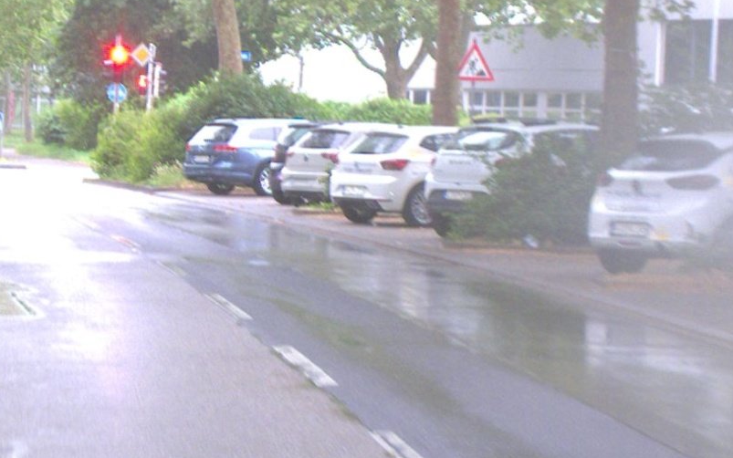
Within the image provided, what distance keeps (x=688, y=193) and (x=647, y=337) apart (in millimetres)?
1451

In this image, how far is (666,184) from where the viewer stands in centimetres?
3068

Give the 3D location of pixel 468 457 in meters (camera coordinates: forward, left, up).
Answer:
(13.92, -0.45, -1.01)

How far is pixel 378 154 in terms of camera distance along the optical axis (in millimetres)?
45263

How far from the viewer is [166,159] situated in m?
63.0

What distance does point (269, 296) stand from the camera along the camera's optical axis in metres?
23.7

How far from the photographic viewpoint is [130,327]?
20.7m

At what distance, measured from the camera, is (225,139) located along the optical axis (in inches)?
2338

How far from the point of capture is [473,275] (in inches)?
1563

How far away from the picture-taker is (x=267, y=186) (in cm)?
5018

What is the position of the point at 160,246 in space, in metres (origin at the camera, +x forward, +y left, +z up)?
(29.82, 1.97, -0.17)

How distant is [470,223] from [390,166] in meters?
8.47

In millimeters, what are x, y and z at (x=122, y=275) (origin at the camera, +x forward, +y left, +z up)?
(25747, 2006, -386)

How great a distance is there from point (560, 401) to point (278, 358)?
8.29 feet

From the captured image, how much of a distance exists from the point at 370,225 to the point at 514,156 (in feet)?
19.7

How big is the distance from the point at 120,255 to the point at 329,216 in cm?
2233

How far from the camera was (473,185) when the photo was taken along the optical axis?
3975 centimetres
